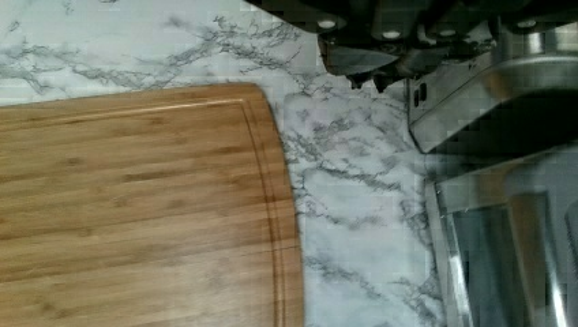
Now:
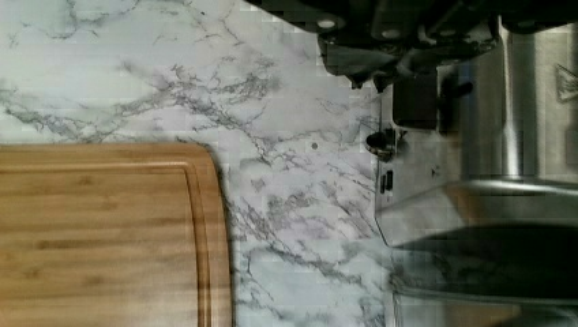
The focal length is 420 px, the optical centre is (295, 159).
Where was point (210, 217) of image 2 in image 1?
[268, 143]
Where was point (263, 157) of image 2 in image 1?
[304, 91]
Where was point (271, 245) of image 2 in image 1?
[321, 165]
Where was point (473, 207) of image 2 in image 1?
[504, 87]
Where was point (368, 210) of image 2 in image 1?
[401, 128]
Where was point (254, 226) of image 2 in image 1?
[303, 150]
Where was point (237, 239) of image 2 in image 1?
[291, 162]
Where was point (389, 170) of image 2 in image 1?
[422, 84]
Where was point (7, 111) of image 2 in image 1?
[73, 70]
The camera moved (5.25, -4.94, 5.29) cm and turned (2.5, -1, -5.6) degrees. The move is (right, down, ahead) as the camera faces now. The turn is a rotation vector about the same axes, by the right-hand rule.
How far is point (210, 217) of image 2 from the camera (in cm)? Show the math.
In image 1: (268, 143)
Lens distortion: small
Corrected for the turn = (268, 143) rotated by (-2.5, 1, 5.6) degrees = (276, 159)
Parallax in x = 276 - 210 = 66 px
Pixels from centre = 276 - 295 = -19 px
Depth = (focal length * move right - pixels from centre * move ahead) / parallax = (420 * 5.25 - (-19) * 5.29) / 66 = (2205 - (-100.51)) / 66 = 2305.51 / 66 = 34.9 cm
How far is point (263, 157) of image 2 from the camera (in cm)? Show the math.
In image 1: (304, 91)
Lens distortion: small
Corrected for the turn = (304, 91) rotated by (-2.5, 1, 5.6) degrees = (317, 111)
Parallax in x = 317 - 263 = 54 px
Pixels from centre = 317 - 295 = 22 px
Depth = (focal length * move right - pixels from centre * move ahead) / parallax = (420 * 5.25 - 22 * 5.29) / 54 = (2205 - 116.38) / 54 = 2088.62 / 54 = 38.7 cm
